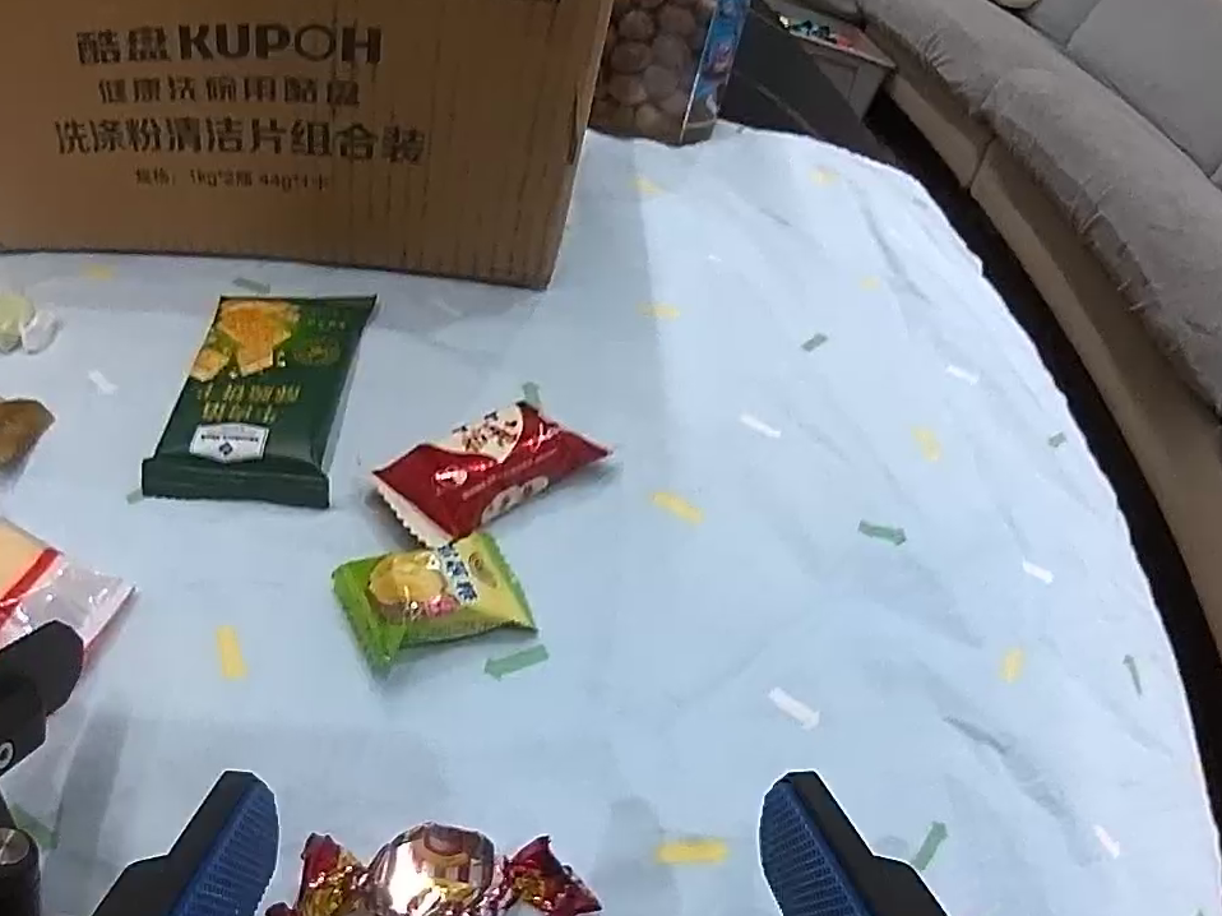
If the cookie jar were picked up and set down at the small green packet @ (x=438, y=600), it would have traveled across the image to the left.
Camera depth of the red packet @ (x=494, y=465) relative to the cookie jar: closer.
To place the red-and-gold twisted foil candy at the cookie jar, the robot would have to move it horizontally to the right in the image.
